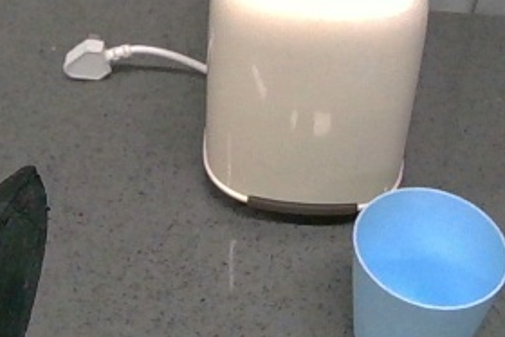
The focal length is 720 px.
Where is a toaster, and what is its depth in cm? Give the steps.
Location: (314, 62)
Endpoints: (209, 35), (422, 48)
Size in pixels = √((422 − 209)² + (48 − 35)²) = 213 px
Physical size ≈ 12.3 cm
Distance from the camera = focal length × physical size / size in pixels = 720 × 12.3 / 213 = 41.6 cm
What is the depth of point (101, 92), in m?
0.583
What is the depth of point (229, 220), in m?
0.474
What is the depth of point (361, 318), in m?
0.370
